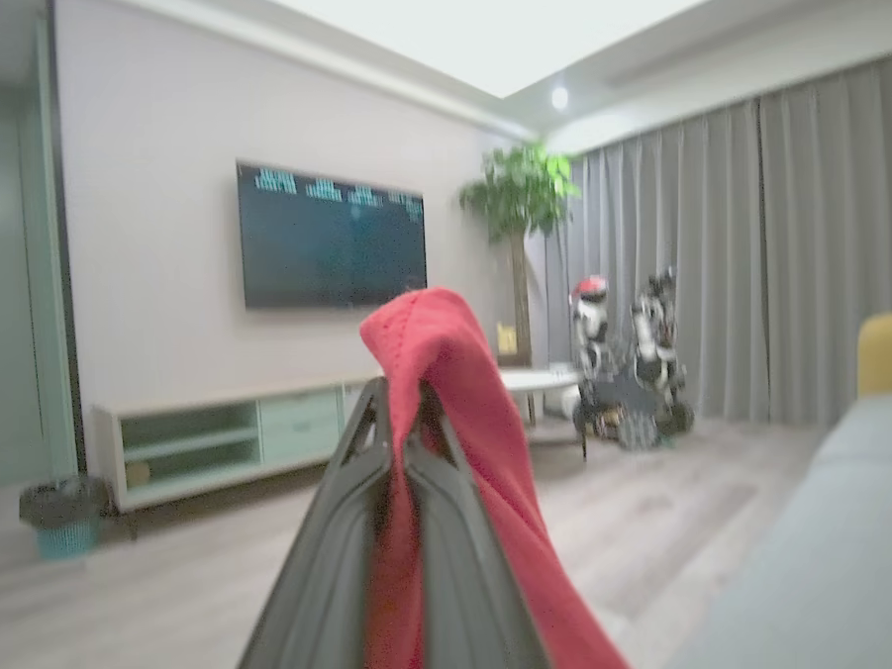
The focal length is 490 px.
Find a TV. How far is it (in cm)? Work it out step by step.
Location: (329, 230)
Edges: (330, 179), (333, 307)
Size in the image = √((333 − 330)² + (307 − 179)²) = 128 px
True size ≈ 70.9 cm
Depth = focal length × true size ÷ size in the image = 490 × 70.9 ÷ 128 = 271.4 cm
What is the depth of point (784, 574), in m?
0.67
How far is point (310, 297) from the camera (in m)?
2.62
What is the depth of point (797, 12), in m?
2.60
